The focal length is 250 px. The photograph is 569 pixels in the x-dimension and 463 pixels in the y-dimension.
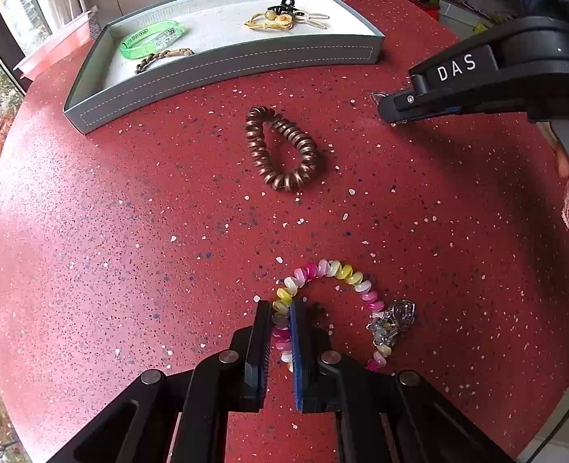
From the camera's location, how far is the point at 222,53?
0.502 feet

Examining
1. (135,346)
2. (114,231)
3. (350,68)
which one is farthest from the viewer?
(350,68)

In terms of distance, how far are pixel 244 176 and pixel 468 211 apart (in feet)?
0.54

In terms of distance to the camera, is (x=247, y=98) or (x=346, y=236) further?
(x=247, y=98)

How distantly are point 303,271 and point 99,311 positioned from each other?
0.13 meters

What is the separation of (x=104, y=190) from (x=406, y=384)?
204 millimetres

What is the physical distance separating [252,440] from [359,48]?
304 mm

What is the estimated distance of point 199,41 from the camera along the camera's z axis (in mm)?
201

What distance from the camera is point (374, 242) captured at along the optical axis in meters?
0.14

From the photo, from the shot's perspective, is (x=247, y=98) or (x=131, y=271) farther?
(x=247, y=98)

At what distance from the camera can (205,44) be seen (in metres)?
0.20

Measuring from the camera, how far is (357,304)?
0.13m

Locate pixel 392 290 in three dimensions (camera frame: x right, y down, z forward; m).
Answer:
(0.063, 0.034, 0.134)

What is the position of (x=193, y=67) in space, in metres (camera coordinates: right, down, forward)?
(-0.069, -0.127, 0.156)

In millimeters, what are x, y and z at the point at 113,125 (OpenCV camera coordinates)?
(-147, -94, 167)

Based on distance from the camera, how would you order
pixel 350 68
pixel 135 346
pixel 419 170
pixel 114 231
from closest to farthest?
pixel 135 346, pixel 114 231, pixel 419 170, pixel 350 68

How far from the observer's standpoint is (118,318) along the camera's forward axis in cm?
12.2

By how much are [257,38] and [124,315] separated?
0.27 metres

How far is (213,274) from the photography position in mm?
133

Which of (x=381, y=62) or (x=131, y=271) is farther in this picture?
(x=381, y=62)

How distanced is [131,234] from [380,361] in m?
0.17

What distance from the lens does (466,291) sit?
13.5 cm

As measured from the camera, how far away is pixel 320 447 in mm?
104
